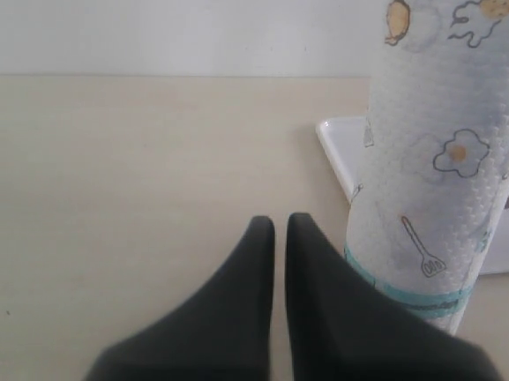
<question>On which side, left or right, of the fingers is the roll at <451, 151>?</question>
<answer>Looks like right.</answer>
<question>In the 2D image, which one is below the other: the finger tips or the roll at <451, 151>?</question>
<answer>In the 2D image, the finger tips are below the roll at <451, 151>.</answer>
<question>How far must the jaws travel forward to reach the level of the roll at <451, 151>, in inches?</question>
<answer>About 3 inches along the axis.</answer>
